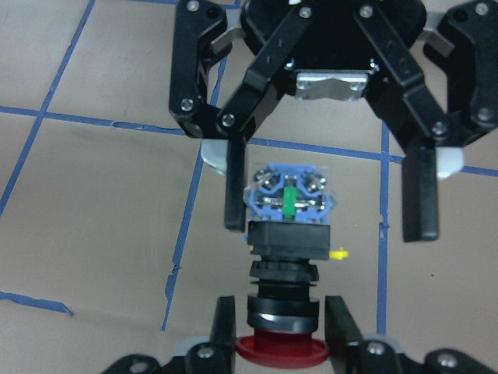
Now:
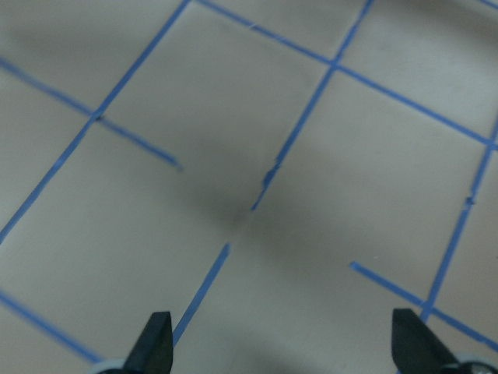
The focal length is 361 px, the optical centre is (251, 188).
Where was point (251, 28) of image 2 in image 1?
[112, 126]
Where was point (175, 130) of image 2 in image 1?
[57, 268]
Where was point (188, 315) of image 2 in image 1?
out of view
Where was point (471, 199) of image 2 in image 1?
[383, 223]
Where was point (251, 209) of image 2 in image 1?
[163, 326]
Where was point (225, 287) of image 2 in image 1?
out of view
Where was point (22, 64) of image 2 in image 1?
out of view
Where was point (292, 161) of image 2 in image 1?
[192, 254]
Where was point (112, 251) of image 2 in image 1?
out of view
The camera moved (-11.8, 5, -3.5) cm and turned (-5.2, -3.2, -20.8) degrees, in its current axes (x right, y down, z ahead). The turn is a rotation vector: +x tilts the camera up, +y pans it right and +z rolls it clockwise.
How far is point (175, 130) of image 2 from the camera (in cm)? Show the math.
Same point in image 1: (57, 268)
Lens distortion: small
With the camera's turn undone = (57, 268) rotated by (5.2, 3.2, 20.8) degrees = (74, 166)
Disparity in x = 74 - 175 = -101 px
Pixels from centre = 74 - 251 = -177 px
Depth = (focal length * move right - pixels from centre * move ahead) / disparity = (361 * (-11.8) - (-177) * (-3.5)) / (-101) = (-4259.8 - 619.5) / (-101) = -4879.3 / (-101) = 48.3 cm
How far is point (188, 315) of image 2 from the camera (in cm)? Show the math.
Same point in image 1: out of view, so can't triangulate
Depth by eye: about 41.6 cm
